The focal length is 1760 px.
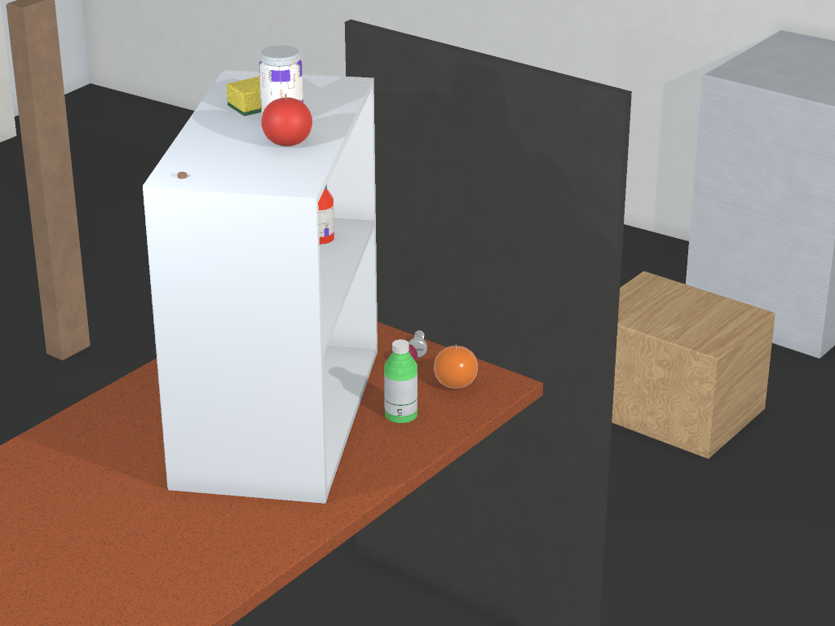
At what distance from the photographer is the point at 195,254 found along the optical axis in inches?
110.62

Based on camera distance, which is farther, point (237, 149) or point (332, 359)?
point (332, 359)

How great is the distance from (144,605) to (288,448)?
37.1 cm

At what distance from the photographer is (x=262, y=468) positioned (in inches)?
117.58

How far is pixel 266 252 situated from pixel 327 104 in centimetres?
39.9

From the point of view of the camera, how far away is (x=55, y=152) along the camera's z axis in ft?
15.787

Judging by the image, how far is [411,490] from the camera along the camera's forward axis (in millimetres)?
3079

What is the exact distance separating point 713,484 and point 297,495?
5.902 ft

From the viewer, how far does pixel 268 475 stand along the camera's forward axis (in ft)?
9.816

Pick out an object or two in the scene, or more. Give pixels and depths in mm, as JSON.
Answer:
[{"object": "bottle", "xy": [400, 384], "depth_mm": 3189}]

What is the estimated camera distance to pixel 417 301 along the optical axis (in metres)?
3.808

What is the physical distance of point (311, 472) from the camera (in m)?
2.976

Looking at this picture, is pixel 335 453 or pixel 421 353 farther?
pixel 421 353

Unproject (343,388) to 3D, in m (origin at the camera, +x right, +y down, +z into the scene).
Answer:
(-0.139, 0.142, 3.310)

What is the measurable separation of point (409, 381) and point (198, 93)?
3744 millimetres

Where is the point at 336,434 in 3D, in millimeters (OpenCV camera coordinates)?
(-146, 219, 3168)

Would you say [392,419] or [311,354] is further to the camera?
[392,419]

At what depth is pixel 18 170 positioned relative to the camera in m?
6.267
